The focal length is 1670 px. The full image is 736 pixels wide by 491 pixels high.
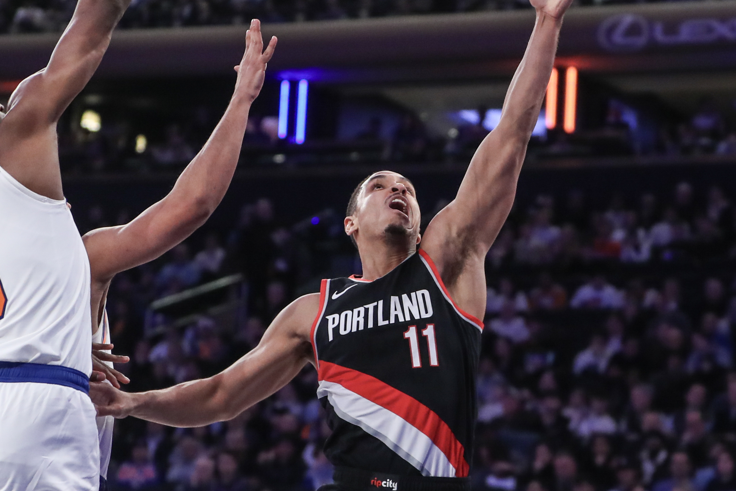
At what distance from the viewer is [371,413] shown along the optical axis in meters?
5.49

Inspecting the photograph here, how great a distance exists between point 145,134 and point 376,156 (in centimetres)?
464

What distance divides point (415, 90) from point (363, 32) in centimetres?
328

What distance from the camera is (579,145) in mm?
22745

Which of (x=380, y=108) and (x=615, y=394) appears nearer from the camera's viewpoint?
(x=615, y=394)

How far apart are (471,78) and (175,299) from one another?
246 inches

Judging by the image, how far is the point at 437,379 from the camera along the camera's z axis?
18.0ft

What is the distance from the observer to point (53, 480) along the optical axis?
4513 millimetres

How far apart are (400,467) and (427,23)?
17.4 metres

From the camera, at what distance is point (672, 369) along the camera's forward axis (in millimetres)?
17000

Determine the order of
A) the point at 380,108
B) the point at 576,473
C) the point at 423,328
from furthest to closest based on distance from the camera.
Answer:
1. the point at 380,108
2. the point at 576,473
3. the point at 423,328

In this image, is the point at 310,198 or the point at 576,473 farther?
the point at 310,198

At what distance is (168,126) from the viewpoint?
26063 mm

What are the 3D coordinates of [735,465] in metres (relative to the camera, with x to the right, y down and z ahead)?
(3.27, 1.95, 14.90)

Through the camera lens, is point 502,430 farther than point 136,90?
No

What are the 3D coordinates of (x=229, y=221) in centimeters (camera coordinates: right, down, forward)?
(-195, -34, 2364)

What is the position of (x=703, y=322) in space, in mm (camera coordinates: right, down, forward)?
(3544, 811, 17707)

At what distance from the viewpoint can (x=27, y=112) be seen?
15.2 ft

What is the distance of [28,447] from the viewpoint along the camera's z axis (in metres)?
4.50

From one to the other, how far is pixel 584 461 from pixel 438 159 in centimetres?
839

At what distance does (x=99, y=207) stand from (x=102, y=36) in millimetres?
19229

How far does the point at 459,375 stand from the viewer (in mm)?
5523

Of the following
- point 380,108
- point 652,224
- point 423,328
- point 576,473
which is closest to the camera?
point 423,328
